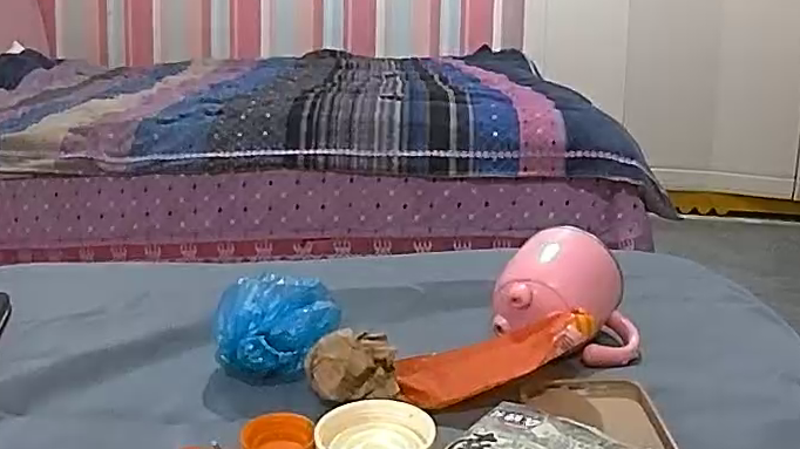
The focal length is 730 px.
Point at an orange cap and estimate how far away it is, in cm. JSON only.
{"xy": [275, 441], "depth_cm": 36.9}
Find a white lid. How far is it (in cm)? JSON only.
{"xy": [375, 443], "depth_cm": 36.1}
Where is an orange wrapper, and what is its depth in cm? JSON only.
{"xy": [486, 366], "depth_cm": 42.8}
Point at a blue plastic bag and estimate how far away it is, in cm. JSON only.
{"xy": [275, 325], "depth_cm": 41.5}
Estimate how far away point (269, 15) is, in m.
2.940
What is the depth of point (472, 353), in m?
0.441
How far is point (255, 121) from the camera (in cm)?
131.7
